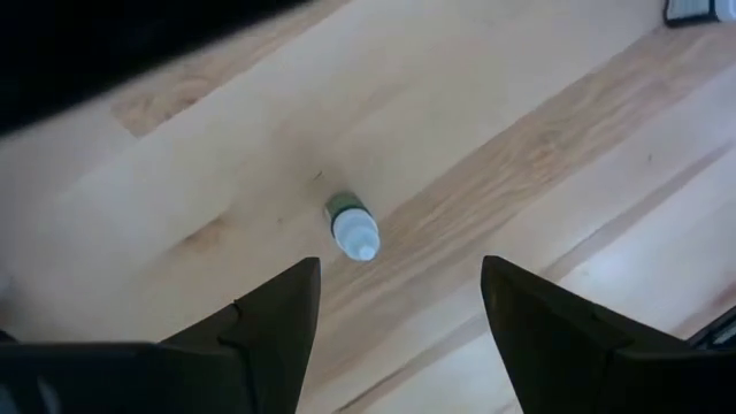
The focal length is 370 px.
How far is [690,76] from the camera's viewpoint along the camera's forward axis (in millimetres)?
210

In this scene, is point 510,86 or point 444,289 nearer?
point 510,86

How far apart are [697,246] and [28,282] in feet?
1.282

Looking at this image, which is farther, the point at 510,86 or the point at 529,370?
the point at 510,86

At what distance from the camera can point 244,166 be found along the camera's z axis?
16.5 centimetres

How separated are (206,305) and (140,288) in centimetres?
3.0

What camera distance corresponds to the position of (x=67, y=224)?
0.155 meters

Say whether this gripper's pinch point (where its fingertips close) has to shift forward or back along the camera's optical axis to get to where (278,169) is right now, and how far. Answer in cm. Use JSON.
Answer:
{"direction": "forward", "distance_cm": 6.0}

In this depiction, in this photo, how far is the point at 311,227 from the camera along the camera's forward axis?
18.3 centimetres

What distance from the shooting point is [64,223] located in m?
0.154

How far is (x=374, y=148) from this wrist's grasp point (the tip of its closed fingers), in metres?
0.084

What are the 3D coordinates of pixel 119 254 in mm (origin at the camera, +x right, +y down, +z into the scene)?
(-112, 20, 164)

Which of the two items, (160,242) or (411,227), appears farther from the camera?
(411,227)

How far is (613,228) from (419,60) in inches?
6.56

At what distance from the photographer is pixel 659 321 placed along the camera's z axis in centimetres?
27.6

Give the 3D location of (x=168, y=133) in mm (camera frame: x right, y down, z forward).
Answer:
(-84, -32, 153)

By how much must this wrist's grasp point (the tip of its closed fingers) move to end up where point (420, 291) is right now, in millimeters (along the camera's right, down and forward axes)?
(18, 27, 102)

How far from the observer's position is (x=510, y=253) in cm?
21.9

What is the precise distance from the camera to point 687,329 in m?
0.288

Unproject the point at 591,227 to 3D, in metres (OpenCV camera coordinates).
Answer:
(0.136, 0.010, 0.228)

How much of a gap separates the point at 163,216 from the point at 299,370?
0.113 metres

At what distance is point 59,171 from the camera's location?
14.8 centimetres

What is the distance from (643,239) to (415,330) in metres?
0.164

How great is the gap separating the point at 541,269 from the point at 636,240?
2.84 inches

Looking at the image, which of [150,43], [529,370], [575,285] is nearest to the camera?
[529,370]

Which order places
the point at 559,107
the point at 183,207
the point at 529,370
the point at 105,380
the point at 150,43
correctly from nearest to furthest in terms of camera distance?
the point at 105,380 < the point at 529,370 < the point at 150,43 < the point at 183,207 < the point at 559,107

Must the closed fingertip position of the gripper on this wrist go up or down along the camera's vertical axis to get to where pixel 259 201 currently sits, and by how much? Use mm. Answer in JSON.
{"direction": "up", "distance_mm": 23}
